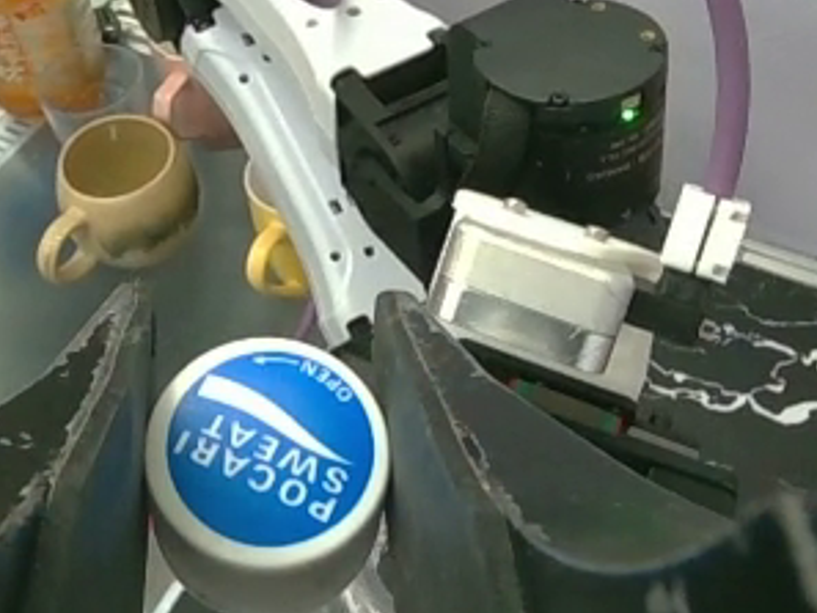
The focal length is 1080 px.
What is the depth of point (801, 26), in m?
0.69
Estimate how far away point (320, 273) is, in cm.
58.0
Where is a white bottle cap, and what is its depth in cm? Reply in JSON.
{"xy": [265, 438], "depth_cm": 12.0}
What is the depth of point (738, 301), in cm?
73.4
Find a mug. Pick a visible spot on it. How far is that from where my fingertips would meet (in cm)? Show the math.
Where the fingertips would meet: pixel (273, 303), depth ≈ 14.9 cm
Mug: pixel (125, 177), depth ≈ 80.0 cm
Forward = object depth - fingertip depth = 80.0 - 14.9 = 65.1 cm
Right of the fingertips ≈ -11.7 cm
Down from the fingertips ≈ -0.9 cm
Straight-line distance = √(forward² + right² + down²) = √(65.1² + (-11.7)² + (-0.9)²) = 66.1 cm
